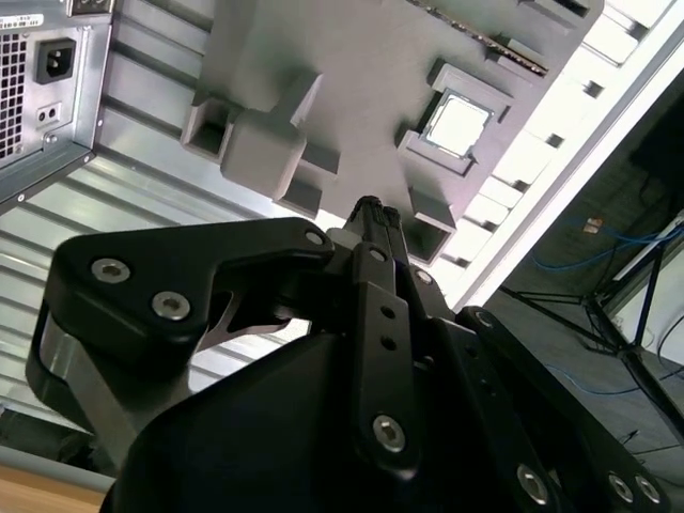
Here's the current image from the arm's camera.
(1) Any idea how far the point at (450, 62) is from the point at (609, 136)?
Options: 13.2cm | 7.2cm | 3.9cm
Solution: 13.2cm
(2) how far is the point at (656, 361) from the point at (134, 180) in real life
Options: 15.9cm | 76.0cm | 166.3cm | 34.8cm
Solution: 166.3cm
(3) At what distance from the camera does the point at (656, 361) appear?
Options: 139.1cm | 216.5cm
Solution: 139.1cm
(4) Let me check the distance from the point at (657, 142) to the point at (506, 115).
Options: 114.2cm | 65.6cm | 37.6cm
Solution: 114.2cm
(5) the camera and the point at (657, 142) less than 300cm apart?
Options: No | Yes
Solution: Yes
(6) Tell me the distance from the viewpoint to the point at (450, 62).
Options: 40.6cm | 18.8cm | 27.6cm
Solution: 27.6cm
